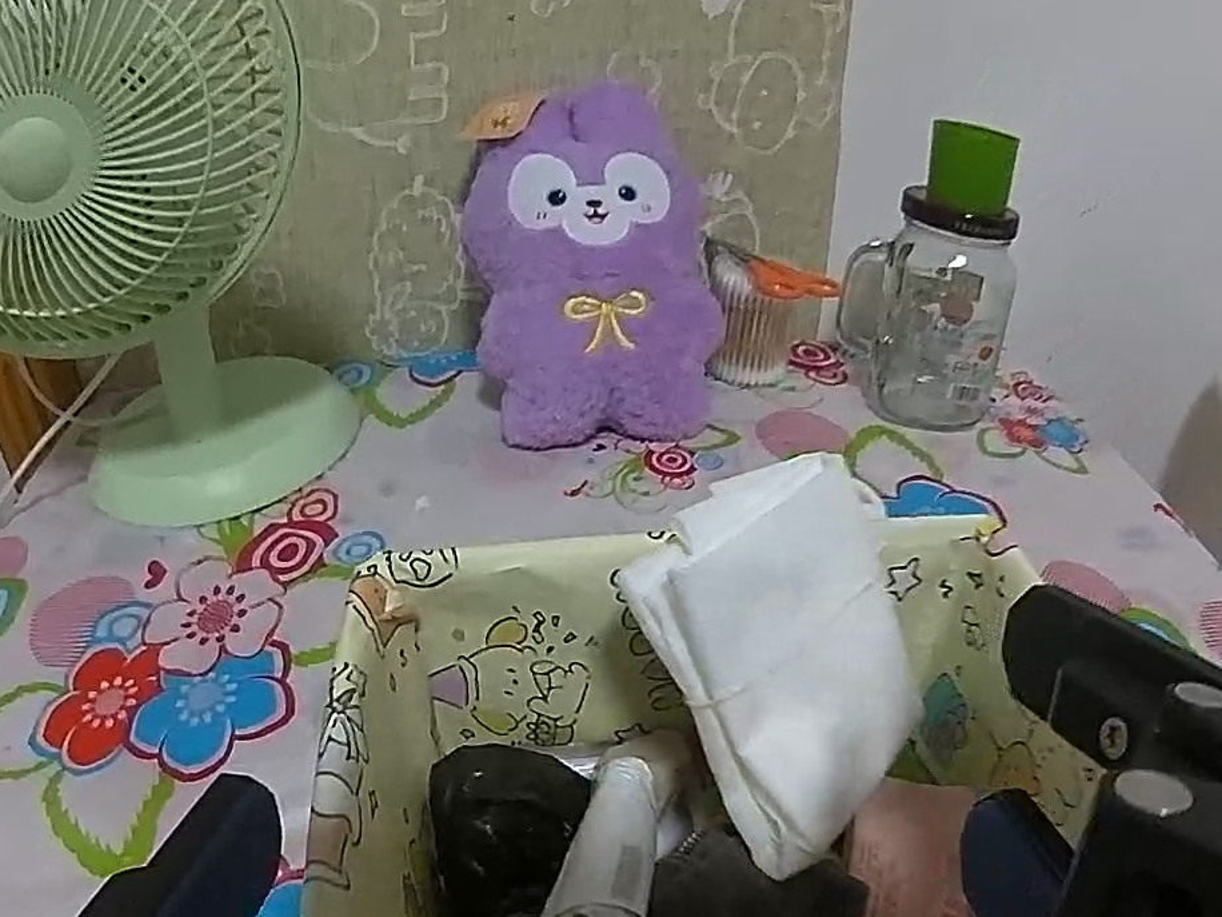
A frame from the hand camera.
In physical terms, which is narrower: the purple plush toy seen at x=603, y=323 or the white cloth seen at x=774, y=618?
The white cloth

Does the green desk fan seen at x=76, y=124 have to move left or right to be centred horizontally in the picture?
Right

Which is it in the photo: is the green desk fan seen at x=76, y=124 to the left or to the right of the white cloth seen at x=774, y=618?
Left

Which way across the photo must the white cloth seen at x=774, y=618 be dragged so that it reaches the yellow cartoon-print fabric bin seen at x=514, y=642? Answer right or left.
Left

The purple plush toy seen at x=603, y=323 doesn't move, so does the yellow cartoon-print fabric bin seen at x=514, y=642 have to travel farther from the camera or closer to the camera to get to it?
Farther

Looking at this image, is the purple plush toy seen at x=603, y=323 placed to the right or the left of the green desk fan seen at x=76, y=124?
Right

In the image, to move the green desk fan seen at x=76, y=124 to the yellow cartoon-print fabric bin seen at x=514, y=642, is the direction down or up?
Down

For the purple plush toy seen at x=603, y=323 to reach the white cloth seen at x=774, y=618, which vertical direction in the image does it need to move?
Down

